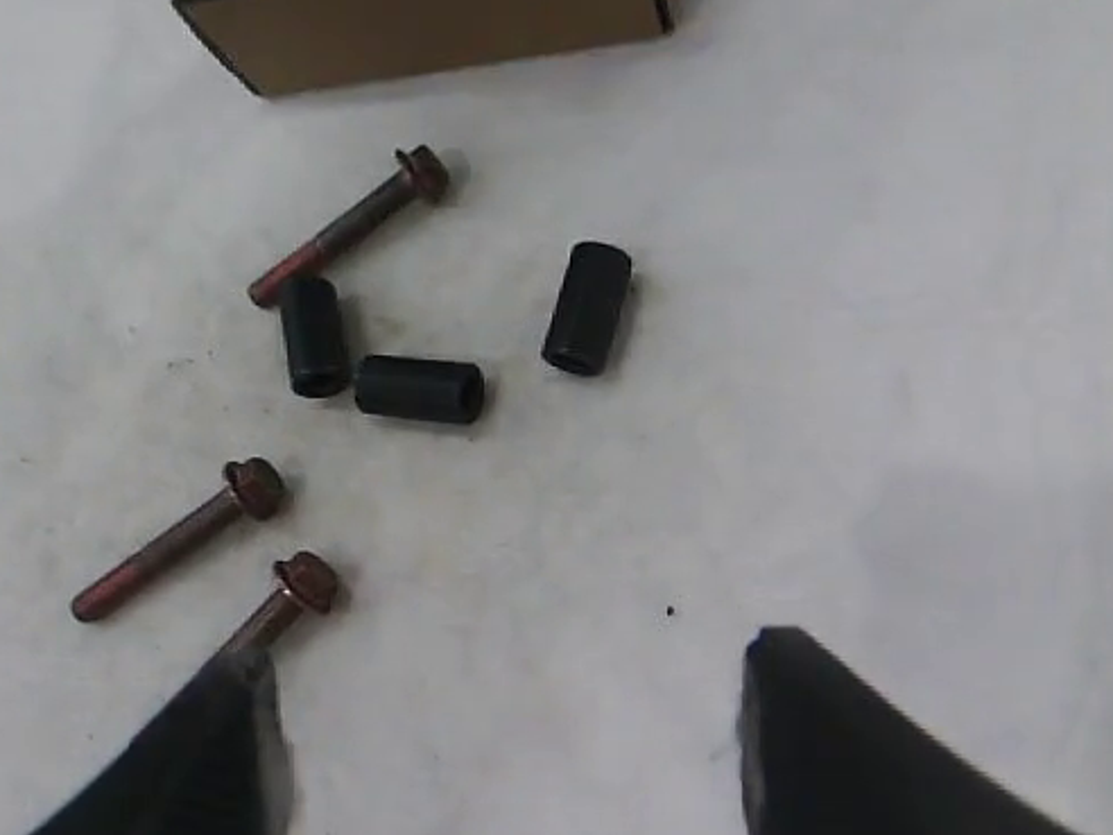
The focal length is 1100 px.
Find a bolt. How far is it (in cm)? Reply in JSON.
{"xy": [252, 492], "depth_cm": 32.6}
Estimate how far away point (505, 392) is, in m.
0.323
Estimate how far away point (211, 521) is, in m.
0.335
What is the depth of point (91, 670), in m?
0.336
